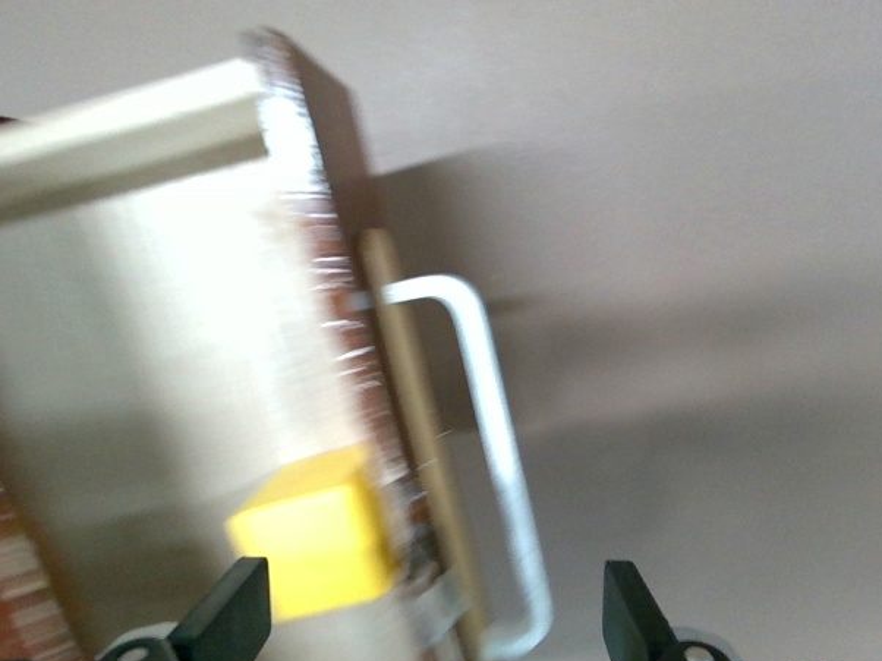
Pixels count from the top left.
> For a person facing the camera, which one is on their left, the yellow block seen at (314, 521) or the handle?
The handle
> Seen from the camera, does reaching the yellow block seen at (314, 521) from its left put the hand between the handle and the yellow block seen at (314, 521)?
No
